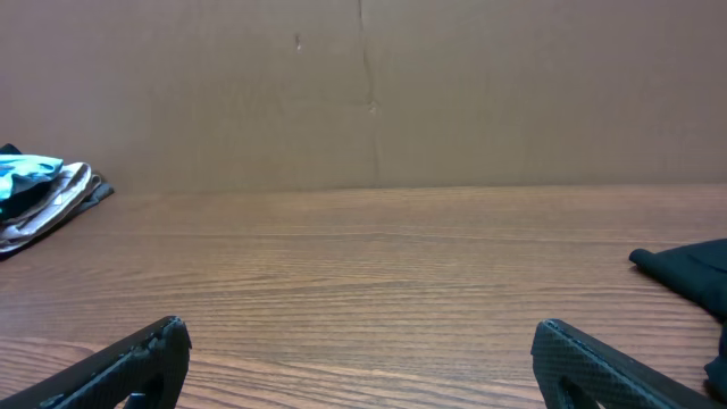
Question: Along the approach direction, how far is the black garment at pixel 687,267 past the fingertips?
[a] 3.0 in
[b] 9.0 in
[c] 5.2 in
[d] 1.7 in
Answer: [b]

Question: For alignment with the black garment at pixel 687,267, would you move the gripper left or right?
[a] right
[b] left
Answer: [a]

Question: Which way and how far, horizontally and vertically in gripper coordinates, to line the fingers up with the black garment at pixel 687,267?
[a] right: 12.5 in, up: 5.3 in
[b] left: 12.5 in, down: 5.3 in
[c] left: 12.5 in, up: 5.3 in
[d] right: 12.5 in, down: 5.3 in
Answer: [d]

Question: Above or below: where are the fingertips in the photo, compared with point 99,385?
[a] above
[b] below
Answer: [a]

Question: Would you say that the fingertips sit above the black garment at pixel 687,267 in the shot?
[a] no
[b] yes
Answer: [a]

